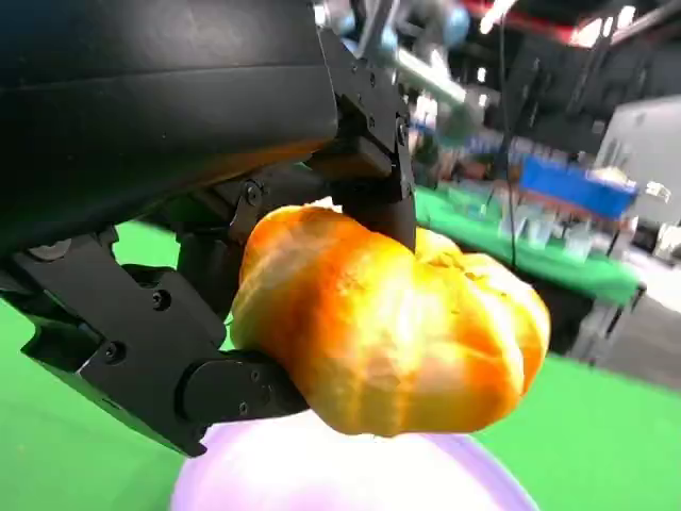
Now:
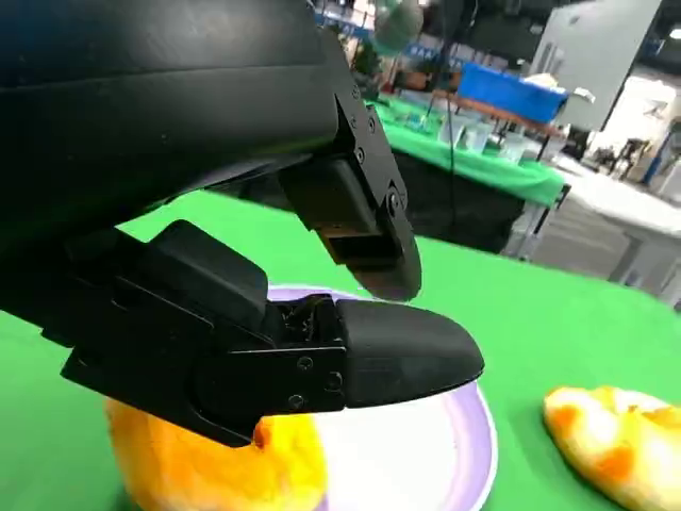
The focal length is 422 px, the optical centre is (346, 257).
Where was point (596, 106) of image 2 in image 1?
[670, 205]
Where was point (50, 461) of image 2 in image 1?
out of view
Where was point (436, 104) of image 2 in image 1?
[497, 193]
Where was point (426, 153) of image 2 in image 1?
[486, 243]
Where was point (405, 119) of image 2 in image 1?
[465, 209]
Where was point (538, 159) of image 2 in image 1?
[609, 253]
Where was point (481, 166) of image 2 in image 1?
[545, 259]
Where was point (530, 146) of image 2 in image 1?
[598, 238]
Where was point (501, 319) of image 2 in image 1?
[574, 436]
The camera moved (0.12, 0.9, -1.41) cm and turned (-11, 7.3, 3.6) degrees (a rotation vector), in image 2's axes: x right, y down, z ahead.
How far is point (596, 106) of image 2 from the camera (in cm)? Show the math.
In image 1: (670, 205)
Lens distortion: small
Without the rotation = (670, 205) rotated by (11, -7.3, -3.6) degrees = (598, 110)
Shift in y = 110 − 106 = 4 px, too small to triangulate
Depth ≈ 115.3 cm
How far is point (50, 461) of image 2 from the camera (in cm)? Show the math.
In image 1: out of view, so can't triangulate
Depth ≈ 18.4 cm
